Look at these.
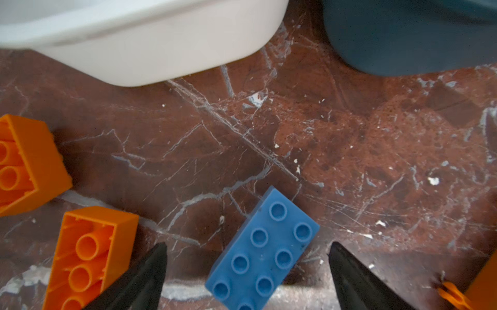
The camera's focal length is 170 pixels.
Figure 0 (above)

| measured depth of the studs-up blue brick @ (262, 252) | 94 millimeters |
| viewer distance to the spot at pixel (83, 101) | 126 millimeters |
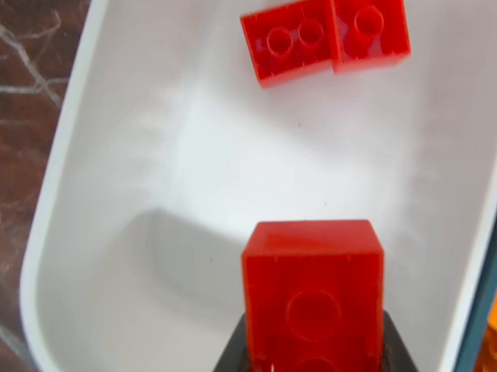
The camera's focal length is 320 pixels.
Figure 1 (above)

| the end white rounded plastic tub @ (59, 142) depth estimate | 131 millimeters |
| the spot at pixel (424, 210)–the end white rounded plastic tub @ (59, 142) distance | 158 millimeters |
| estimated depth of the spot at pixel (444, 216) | 132 millimeters |
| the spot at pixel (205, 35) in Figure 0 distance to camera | 82 millimeters |
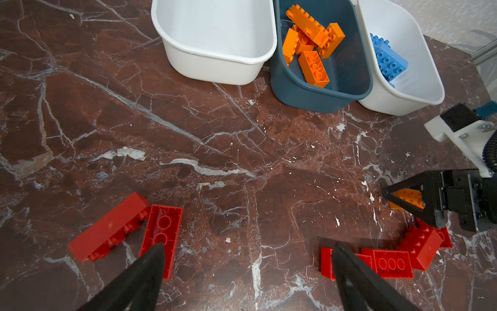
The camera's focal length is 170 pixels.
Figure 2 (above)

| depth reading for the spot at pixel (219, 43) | 302 millimeters |
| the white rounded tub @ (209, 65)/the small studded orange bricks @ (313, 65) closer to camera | the white rounded tub |
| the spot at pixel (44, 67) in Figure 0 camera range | 129 millimeters |
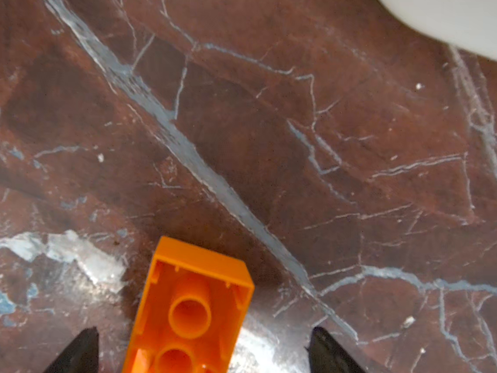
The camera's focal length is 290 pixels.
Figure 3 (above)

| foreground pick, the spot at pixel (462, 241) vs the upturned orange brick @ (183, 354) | the upturned orange brick @ (183, 354) |
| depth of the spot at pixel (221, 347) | 94 millimeters |
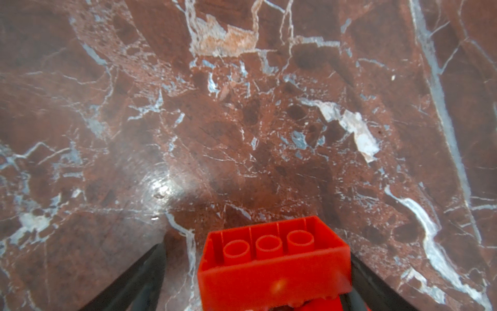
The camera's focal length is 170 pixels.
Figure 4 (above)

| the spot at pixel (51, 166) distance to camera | 91 millimeters |
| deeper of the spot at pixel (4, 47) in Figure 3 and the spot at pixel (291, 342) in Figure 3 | the spot at pixel (291, 342) in Figure 3 |
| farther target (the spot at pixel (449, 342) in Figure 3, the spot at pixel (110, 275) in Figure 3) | the spot at pixel (449, 342) in Figure 3 |
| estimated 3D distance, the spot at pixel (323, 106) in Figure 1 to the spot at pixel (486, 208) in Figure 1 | 96 millimeters |
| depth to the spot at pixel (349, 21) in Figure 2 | 335 millimeters |
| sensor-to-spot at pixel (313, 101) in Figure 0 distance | 118 millimeters |
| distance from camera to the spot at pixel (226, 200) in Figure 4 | 99 millimeters |
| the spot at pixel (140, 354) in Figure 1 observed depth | 158 millimeters |
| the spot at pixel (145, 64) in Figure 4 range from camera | 91 millimeters |
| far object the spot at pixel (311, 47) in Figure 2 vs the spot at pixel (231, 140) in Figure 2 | the spot at pixel (311, 47) in Figure 2 |
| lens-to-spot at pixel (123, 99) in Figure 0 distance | 124 millimeters |
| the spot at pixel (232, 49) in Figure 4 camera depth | 94 millimeters |
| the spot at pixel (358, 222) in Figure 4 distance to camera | 107 millimeters |
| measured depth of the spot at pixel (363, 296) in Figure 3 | 123 millimeters |
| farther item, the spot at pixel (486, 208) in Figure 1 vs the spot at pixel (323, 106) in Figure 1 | the spot at pixel (323, 106) in Figure 1 |
